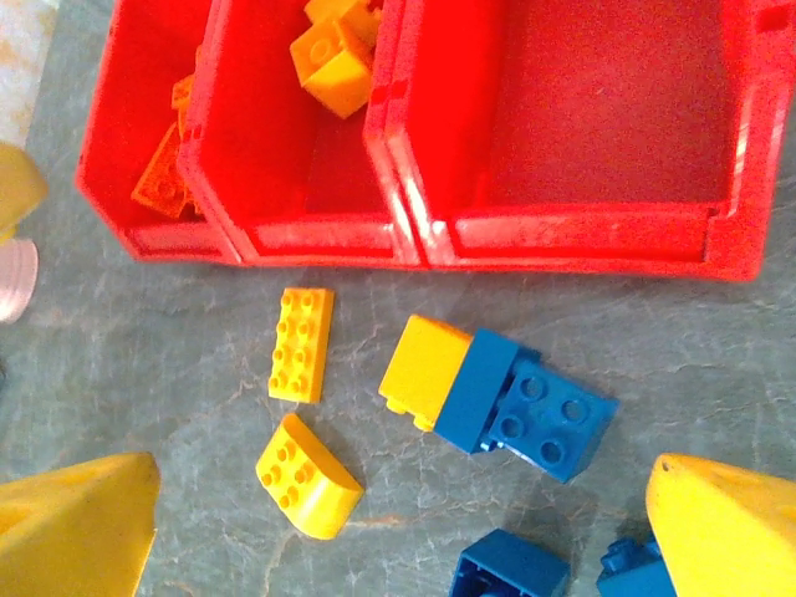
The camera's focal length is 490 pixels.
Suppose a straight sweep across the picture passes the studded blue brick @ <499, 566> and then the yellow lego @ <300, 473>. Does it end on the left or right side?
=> Left
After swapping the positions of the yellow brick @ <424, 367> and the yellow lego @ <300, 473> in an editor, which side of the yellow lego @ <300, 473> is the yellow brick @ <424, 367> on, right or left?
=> Left
